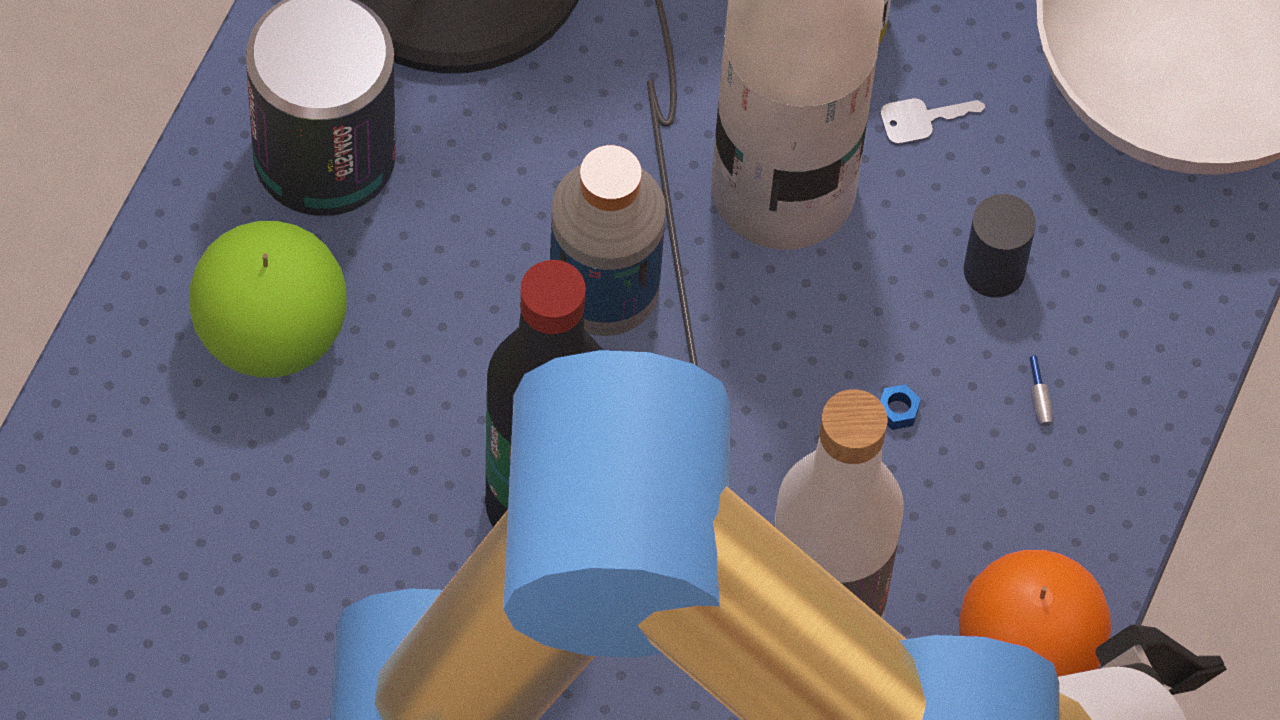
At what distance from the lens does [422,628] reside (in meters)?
2.267

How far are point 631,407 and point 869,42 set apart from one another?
1.301 feet

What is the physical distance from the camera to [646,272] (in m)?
2.528

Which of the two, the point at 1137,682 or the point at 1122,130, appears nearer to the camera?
the point at 1137,682

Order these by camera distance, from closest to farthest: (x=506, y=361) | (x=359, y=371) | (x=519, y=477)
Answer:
(x=519, y=477) < (x=506, y=361) < (x=359, y=371)

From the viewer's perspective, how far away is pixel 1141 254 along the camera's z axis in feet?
8.549

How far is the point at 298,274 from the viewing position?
250.4 cm

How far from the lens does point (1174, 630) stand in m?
3.525

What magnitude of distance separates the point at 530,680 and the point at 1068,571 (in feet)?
1.154

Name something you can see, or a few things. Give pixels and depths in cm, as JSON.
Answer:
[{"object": "key", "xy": [920, 119], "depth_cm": 263.4}, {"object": "can", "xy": [322, 104], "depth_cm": 250.3}]

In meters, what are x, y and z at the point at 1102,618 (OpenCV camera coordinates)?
(0.226, 0.126, 2.452)

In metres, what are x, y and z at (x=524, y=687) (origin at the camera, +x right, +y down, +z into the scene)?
(-0.051, 0.145, 2.223)

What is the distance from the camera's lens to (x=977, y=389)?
2567 millimetres

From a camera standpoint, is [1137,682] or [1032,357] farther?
[1032,357]

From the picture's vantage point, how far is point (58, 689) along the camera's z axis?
97.47 inches

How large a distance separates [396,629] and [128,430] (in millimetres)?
268

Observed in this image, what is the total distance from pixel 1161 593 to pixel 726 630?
58.03 inches

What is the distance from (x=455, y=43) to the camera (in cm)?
262.8
